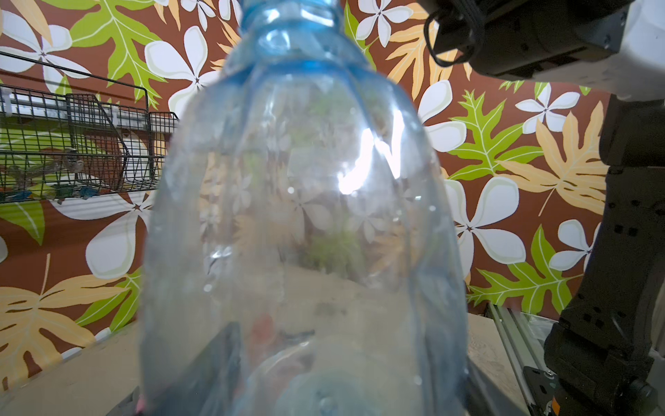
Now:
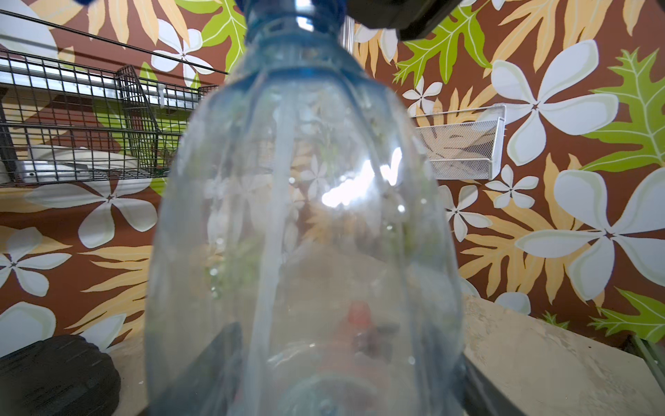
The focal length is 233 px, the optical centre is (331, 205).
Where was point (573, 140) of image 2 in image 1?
[442, 156]
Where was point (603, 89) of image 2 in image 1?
[456, 118]
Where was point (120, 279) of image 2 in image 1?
out of view
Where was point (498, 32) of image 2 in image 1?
[386, 65]
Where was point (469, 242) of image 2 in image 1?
[376, 243]
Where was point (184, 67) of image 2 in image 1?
[44, 68]
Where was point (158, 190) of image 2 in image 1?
[8, 216]
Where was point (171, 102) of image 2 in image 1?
[25, 110]
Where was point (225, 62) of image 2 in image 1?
[108, 66]
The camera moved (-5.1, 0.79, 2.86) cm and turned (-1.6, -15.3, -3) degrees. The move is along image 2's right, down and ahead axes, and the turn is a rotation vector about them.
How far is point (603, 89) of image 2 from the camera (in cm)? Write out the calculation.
In image 1: (456, 118)
Lens distortion: small
Corrected for the turn = (456, 118) rotated by (1.6, 15.3, 3) degrees = (561, 100)
Parallax in x = 561 - 603 = -42 px
Pixels from centre = 561 - 331 = 230 px
Depth = (focal length * move right - pixels from centre * move ahead) / parallax = (233 * (-5.1) - 230 * 2.86) / (-42) = (-1188.3 - 657.8) / (-42) = -1846.1 / (-42) = 44.0 cm
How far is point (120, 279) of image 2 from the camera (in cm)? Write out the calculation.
In image 1: out of view, so can't triangulate
Estimated depth: about 40.7 cm
